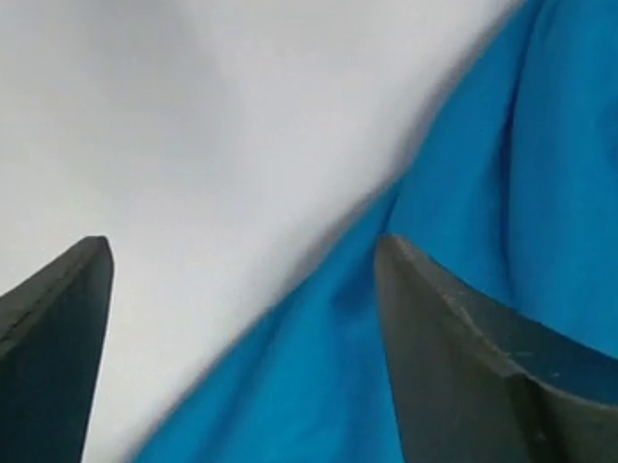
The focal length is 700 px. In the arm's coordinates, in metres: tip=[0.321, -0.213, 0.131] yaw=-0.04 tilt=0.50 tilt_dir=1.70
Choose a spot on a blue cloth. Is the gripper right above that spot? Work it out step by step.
Blue cloth: pixel (608, 178)
Going straight down, the gripper lands at: (272, 99)
Gap right in the picture: about 0.116 m
Gap up in the picture: about -0.019 m
Picture right, in the arm's axes = (cos(yaw), sin(yaw)) = (cos(-0.04), sin(-0.04)) = (0.999, -0.040)
Picture up, in the arm's axes = (-sin(yaw), cos(yaw)) = (0.040, 0.999)
Move = gap right * picture right + gap up * picture up = 0.116 * (0.999, -0.040) + (-0.019) * (0.040, 0.999) = (0.115, -0.024) m
New position = tip + move = (0.321, -0.213) + (0.115, -0.024) = (0.436, -0.237) m
Length of the move = sqrt(0.115^2 + (-0.024)^2) = 0.117 m
Lined up (within 0.02 m)? 0.117 >= 0.02, so no
